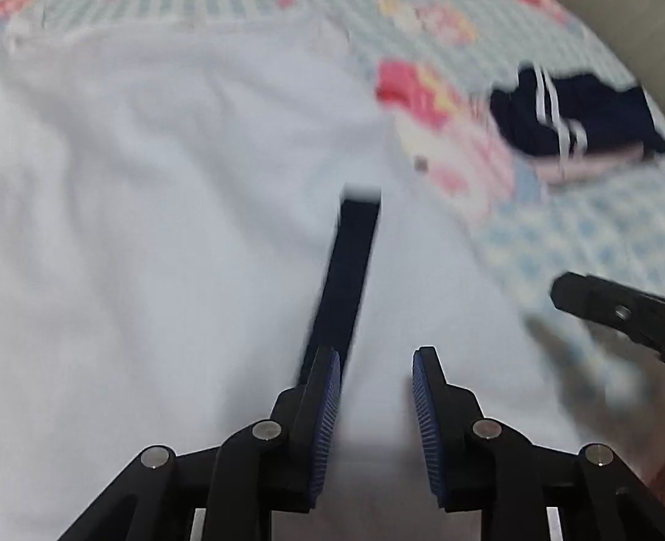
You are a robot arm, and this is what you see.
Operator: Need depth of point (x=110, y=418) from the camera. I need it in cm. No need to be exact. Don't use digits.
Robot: eleven centimetres
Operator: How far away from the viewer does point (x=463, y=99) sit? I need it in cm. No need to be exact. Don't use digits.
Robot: thirty-two centimetres
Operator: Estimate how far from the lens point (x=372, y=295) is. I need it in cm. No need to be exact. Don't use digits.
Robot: sixteen centimetres
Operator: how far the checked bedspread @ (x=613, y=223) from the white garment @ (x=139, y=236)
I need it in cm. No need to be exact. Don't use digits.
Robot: thirty-five centimetres
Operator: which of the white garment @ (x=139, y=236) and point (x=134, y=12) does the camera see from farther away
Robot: point (x=134, y=12)
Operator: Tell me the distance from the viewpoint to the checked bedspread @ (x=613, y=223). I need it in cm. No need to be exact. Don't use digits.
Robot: twenty-six centimetres
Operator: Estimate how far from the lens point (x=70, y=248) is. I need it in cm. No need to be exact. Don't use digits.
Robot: thirteen centimetres
